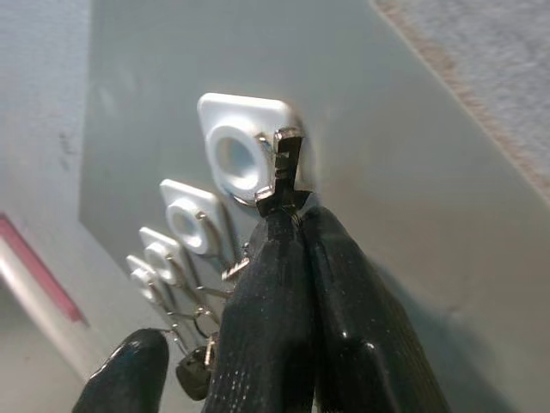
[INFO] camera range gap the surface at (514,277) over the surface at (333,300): 0.022 m.
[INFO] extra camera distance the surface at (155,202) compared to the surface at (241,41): 0.088 m.
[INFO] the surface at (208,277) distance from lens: 0.201 m.
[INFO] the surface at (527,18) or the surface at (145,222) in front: The surface at (527,18).
